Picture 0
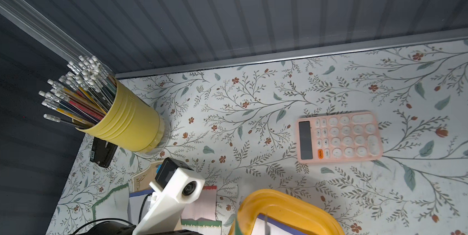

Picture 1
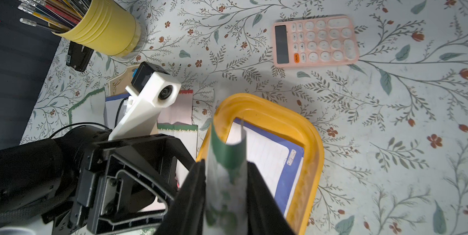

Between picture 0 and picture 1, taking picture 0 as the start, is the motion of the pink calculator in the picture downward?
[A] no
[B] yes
[A] no
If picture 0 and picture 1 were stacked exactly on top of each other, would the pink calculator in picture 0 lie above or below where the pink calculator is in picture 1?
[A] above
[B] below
[B] below
